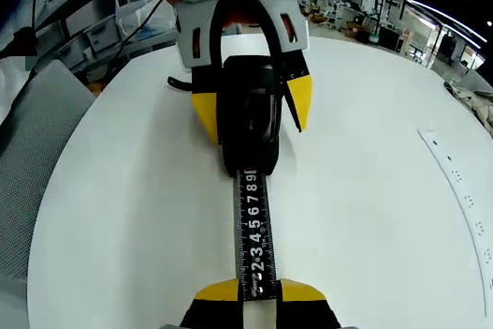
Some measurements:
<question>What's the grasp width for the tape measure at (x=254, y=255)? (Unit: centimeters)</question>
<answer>2.4 centimeters</answer>
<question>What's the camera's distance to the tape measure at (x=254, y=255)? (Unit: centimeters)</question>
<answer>12.4 centimeters</answer>
